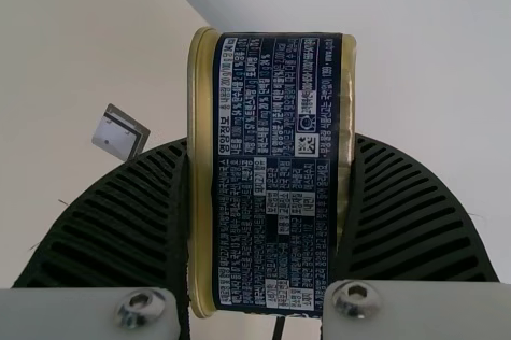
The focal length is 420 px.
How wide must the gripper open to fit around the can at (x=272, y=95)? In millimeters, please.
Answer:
44 millimeters
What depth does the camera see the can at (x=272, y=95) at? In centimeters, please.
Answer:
11.6 centimeters
